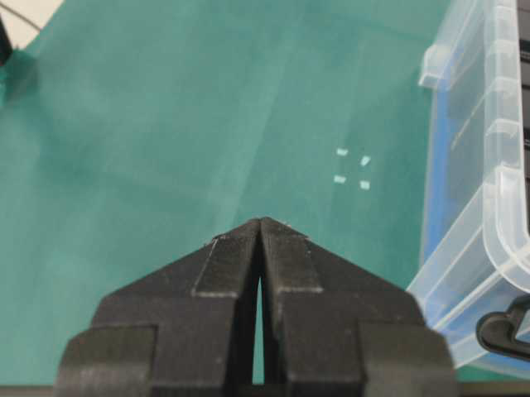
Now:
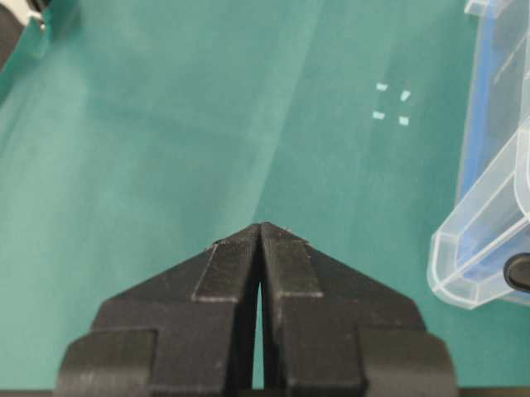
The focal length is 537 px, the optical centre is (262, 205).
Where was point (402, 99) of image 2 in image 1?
[363, 164]
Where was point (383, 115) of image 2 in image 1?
[344, 179]
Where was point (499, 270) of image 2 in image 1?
[469, 333]
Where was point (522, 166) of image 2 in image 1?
[490, 218]
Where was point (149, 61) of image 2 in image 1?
[107, 123]
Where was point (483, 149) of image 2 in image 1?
[444, 213]
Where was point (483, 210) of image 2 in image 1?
[450, 270]
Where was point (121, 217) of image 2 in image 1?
[69, 282]
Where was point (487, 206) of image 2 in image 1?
[454, 265]
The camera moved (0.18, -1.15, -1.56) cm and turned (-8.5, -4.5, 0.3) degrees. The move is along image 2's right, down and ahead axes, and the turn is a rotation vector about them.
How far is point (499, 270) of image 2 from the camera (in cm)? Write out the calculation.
In image 1: (469, 333)
Lens distortion: small
Corrected for the turn = (469, 333) rotated by (8.5, 4.5, -0.3) degrees = (514, 253)
Shift in y = 253 - 270 = -17 px
Pixels from centre = 253 - 205 = 48 px
Depth = (focal length * move down - pixels from centre * move ahead) / shift = (537 * (-1.15) - 48 * (-1.56)) / (-17) = (-617.55 - (-74.88)) / (-17) = -542.67 / (-17) = 31.9 cm
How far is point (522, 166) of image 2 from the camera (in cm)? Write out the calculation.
In image 1: (490, 218)
Lens distortion: small
Corrected for the turn = (490, 218) rotated by (8.5, 4.5, -0.3) degrees = (544, 136)
Shift in y = 136 - 166 = -30 px
Pixels from centre = 136 - 205 = -69 px
Depth = (focal length * move down - pixels from centre * move ahead) / shift = (537 * (-1.15) - (-69) * (-1.56)) / (-30) = (-617.55 - 107.64) / (-30) = -725.19 / (-30) = 24.2 cm
